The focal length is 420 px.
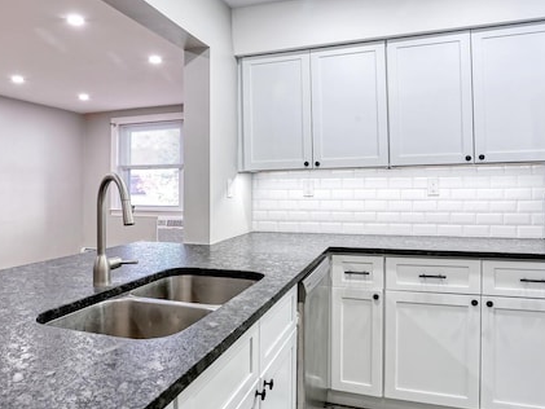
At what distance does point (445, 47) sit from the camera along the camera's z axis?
8.40 feet

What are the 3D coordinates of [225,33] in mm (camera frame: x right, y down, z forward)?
(-318, -1163, 2770)

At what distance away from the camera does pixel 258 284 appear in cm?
147

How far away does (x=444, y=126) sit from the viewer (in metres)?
2.57

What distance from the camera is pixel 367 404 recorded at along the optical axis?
8.06 feet

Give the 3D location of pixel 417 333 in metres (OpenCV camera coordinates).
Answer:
(0.78, 0.69, 2.33)

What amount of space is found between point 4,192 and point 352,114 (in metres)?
4.81

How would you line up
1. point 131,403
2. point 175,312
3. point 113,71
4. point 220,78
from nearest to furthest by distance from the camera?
point 131,403 < point 175,312 < point 220,78 < point 113,71

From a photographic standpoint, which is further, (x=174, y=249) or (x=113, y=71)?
(x=113, y=71)

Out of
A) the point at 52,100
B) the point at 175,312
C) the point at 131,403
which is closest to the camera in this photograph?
the point at 131,403

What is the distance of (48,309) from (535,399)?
230 centimetres

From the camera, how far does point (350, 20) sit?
2679mm

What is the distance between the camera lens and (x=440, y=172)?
2.83 m

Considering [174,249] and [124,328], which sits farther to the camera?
[174,249]

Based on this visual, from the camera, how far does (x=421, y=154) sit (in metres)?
2.61

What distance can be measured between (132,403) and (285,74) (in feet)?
8.17

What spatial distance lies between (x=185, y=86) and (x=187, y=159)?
0.46m

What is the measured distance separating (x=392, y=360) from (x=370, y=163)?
3.83 feet

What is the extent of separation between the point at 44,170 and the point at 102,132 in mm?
1073

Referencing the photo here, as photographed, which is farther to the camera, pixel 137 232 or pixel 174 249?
pixel 137 232

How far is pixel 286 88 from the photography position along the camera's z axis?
2829 mm

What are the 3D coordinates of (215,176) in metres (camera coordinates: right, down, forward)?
(-0.36, -0.18, 2.59)

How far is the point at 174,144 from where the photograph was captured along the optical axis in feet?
20.4
